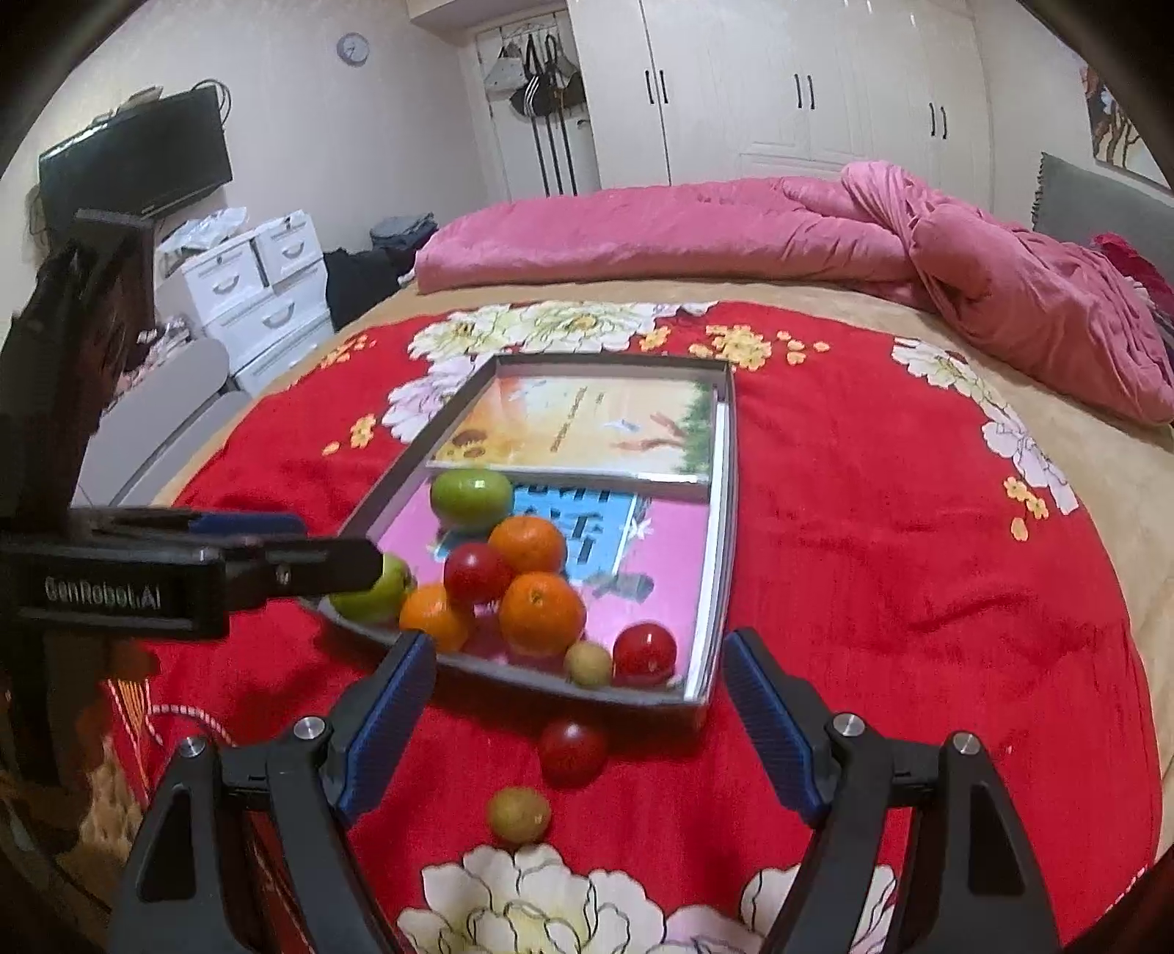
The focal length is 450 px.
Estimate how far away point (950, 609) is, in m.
0.18
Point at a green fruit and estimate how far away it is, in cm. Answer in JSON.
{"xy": [470, 498], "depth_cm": 26.2}
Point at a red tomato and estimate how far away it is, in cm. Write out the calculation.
Pixel: (478, 574)
Opposite edges: (443, 573), (512, 573)
Apparent size = 512 - 443 = 69 px
Real size ≈ 3.3 cm
Distance from the camera = focal length * real size / apparent size = 450 * 3.3 / 69 = 21.5 cm
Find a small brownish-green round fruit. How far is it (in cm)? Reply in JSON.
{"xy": [519, 813], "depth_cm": 15.1}
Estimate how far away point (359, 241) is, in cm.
179.1
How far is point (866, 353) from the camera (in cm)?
37.2
